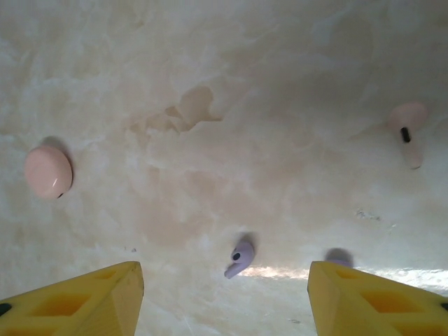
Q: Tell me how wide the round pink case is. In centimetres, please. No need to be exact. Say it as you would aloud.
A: Five centimetres
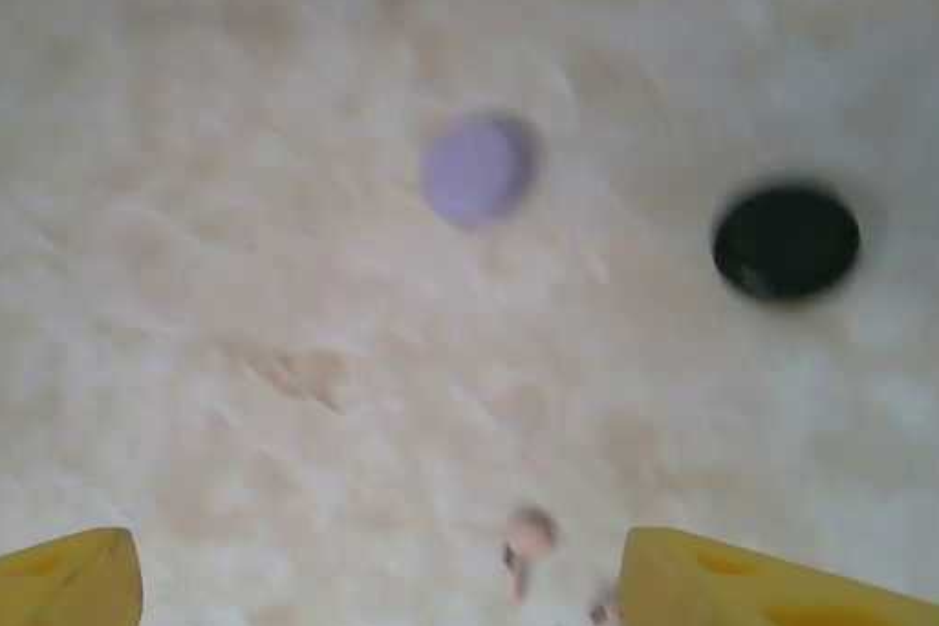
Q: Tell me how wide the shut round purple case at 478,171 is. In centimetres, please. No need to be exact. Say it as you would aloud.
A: Six centimetres
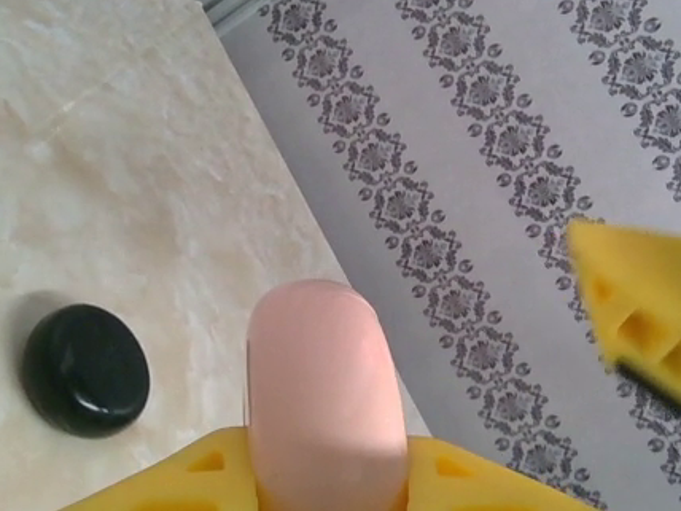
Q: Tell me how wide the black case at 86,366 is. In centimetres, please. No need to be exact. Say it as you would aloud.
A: Five centimetres
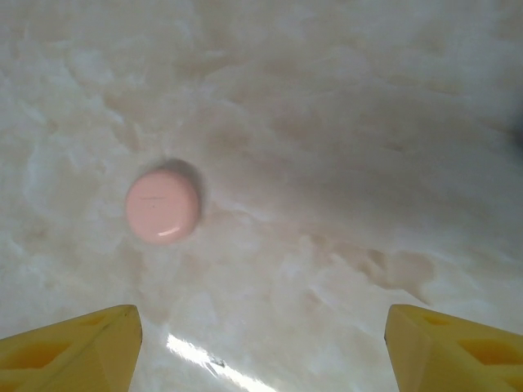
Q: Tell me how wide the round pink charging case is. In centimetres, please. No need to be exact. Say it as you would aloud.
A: Five centimetres
